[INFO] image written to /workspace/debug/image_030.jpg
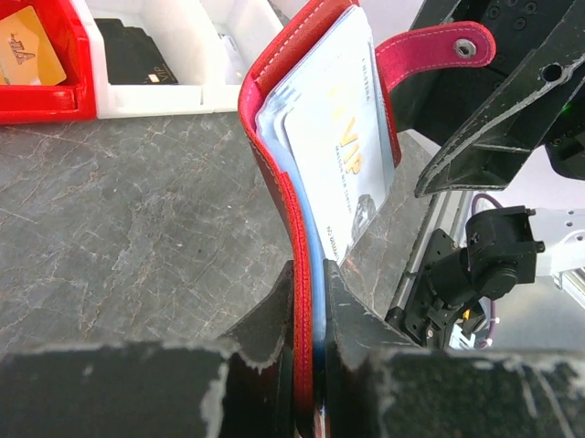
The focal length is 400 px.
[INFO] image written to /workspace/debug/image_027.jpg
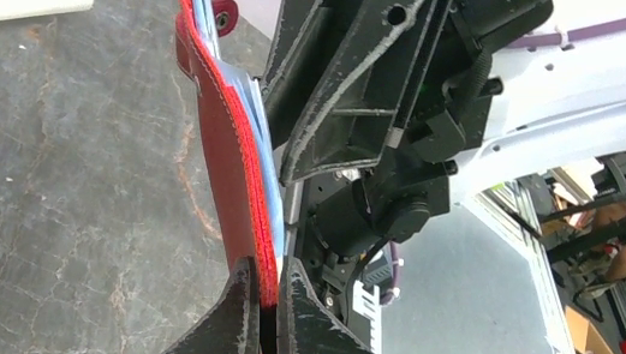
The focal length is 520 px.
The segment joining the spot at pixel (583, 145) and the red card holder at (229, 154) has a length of 371 millimeters.
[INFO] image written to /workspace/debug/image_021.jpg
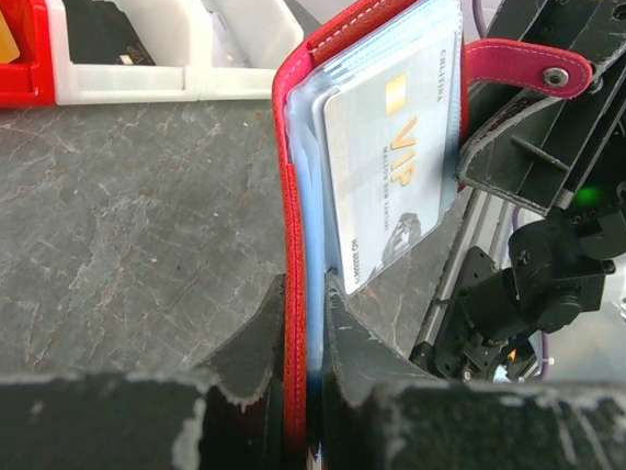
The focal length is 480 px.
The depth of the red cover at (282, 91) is 120 millimeters.
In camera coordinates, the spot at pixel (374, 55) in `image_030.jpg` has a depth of 154 millimeters.
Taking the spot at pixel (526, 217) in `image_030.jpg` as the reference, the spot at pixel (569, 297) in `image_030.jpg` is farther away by 285 millimeters.
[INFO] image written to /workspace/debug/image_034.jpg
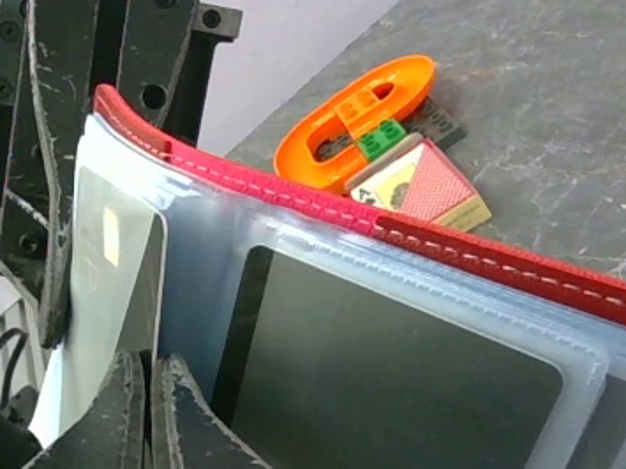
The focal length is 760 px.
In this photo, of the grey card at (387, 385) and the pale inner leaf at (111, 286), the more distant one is the pale inner leaf.
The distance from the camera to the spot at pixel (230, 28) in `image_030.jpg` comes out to 550 millimeters.
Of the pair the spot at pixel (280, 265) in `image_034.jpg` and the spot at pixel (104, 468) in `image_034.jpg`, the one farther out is the spot at pixel (280, 265) in `image_034.jpg`.
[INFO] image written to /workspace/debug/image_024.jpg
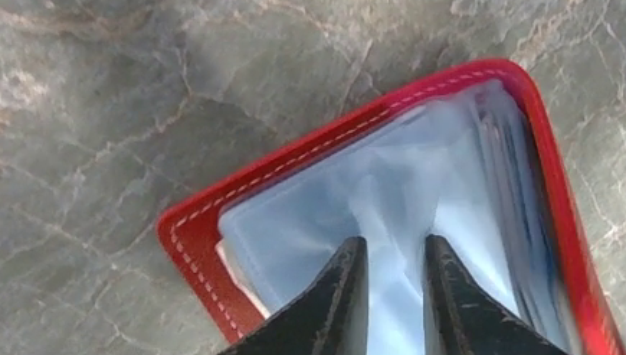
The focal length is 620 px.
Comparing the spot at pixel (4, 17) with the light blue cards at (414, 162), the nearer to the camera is the spot at pixel (4, 17).
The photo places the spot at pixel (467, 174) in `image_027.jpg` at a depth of 422 millimeters.
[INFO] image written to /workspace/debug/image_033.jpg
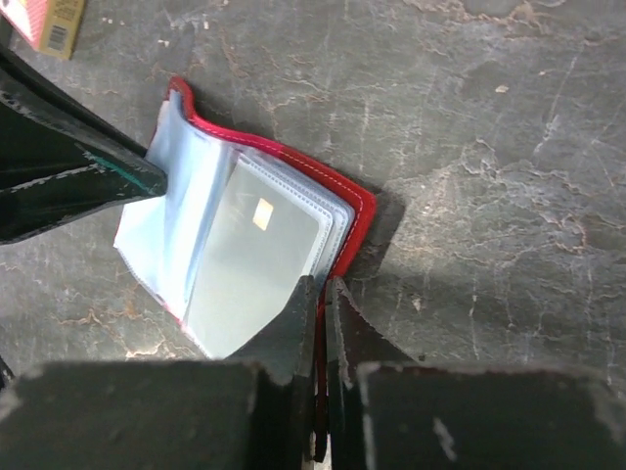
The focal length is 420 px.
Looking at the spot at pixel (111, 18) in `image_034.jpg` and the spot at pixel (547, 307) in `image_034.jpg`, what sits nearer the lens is the spot at pixel (547, 307) in `image_034.jpg`.
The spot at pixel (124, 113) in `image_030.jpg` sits 375 millimeters from the camera.
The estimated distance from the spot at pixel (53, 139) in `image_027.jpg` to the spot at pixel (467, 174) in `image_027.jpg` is 315 millimeters.
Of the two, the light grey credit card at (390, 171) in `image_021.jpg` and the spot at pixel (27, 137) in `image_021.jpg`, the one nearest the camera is the light grey credit card at (390, 171) in `image_021.jpg`.
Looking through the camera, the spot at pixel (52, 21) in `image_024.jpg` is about 122 millimeters away.
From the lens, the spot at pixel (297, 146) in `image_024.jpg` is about 142 millimeters away.
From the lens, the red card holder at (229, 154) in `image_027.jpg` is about 133 millimeters away.
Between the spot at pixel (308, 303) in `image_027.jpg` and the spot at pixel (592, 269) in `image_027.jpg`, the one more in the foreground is the spot at pixel (308, 303) in `image_027.jpg`.
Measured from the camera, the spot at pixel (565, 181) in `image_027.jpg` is 1386 millimeters away.
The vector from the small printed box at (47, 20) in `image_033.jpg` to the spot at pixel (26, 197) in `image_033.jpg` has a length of 157 millimeters.
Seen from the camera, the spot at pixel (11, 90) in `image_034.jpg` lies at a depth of 232 millimeters.
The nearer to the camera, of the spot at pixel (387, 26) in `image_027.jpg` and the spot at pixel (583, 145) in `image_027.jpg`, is the spot at pixel (387, 26) in `image_027.jpg`.
